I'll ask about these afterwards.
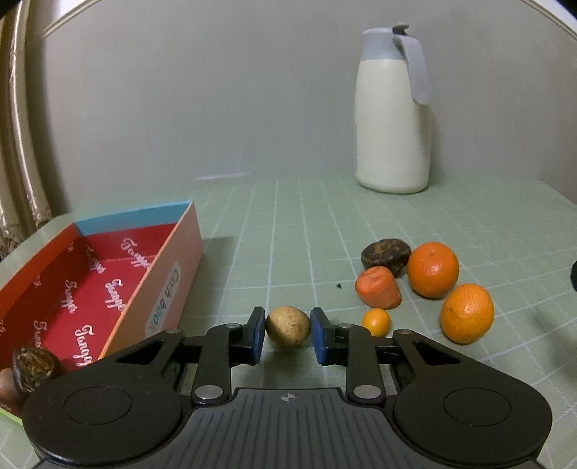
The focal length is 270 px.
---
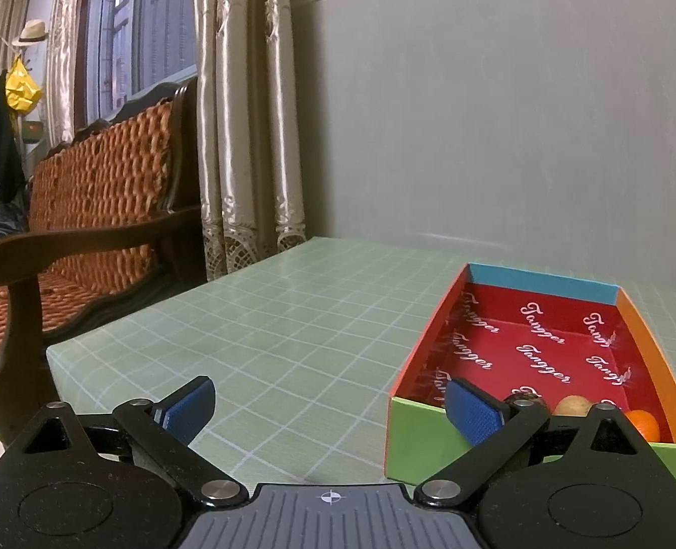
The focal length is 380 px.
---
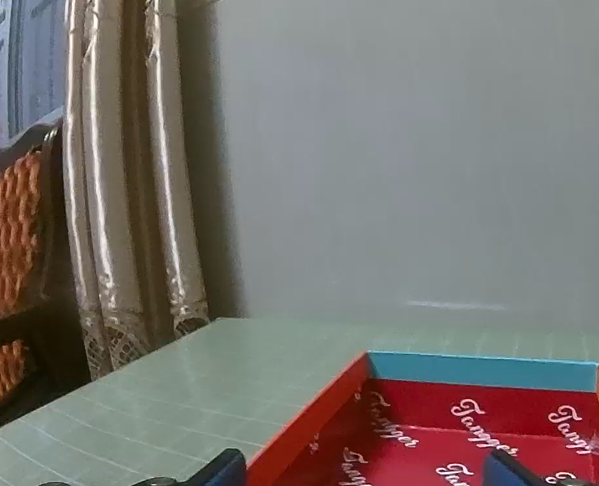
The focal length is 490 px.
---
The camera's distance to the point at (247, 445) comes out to 332 millimeters.
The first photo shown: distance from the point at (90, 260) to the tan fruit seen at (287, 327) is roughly 279 millimeters
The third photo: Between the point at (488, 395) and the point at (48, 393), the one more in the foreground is the point at (488, 395).
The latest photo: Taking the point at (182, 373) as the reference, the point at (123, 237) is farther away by 214 millimeters.
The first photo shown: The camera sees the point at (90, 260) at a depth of 269 millimeters.
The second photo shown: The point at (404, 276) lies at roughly 508 millimeters from the camera.
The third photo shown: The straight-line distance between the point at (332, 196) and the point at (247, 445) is 411 millimeters.
